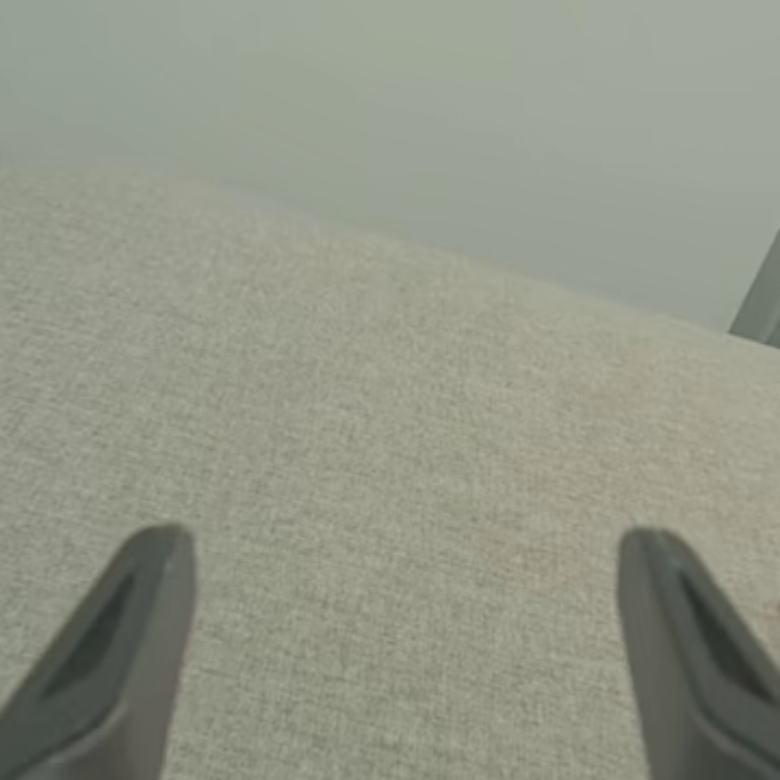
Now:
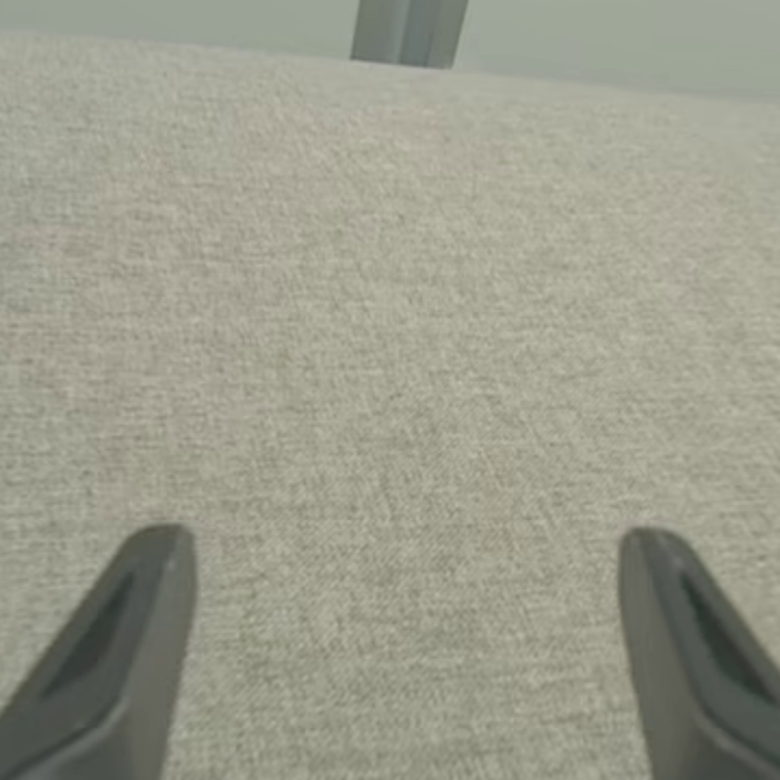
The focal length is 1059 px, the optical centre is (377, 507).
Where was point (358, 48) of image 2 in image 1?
[740, 327]
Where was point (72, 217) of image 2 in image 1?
[627, 422]
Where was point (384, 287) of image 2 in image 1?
out of view
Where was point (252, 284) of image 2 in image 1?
[735, 488]
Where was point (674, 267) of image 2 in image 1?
out of view
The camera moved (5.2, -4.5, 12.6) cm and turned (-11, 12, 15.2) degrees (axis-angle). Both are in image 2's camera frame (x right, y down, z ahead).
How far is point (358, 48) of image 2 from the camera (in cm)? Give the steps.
Match in image 1: (740, 327)
Lens distortion: small
With the camera's turn undone = (740, 327) rotated by (11, -12, -15.2) degrees = (435, 60)
Parallax in x = 435 − 358 = 77 px
Pixels from centre = 435 − 377 = 58 px
Depth = (focal length × move right − pixels from centre × move ahead) / parallax = (1059 × 5.2 − 58 × 12.6) / 77 = (5506.8 − 730.8) / 77 = 4776 / 77 = 62.0 cm
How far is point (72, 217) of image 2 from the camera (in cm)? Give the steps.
Match in image 1: (627, 422)
Lens distortion: small
With the camera's turn undone = (627, 422) rotated by (11, -12, -15.2) degrees = (349, 183)
Parallax in x = 349 − 72 = 277 px
Pixels from centre = 349 − 377 = -28 px
Depth = (focal length × move right − pixels from centre × move ahead) / parallax = (1059 × 5.2 − (-28) × 12.6) / 277 = (5506.8 − (-352.8)) / 277 = 5859.6 / 277 = 21.2 cm
